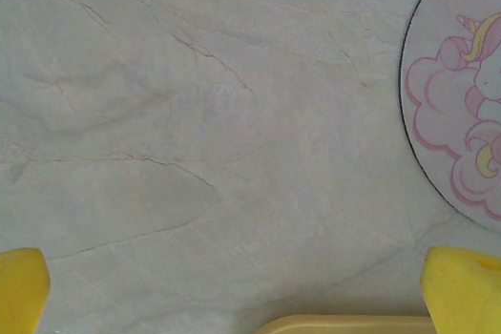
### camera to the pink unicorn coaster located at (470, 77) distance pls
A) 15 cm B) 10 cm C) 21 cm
C

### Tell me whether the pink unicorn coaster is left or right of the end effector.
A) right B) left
A

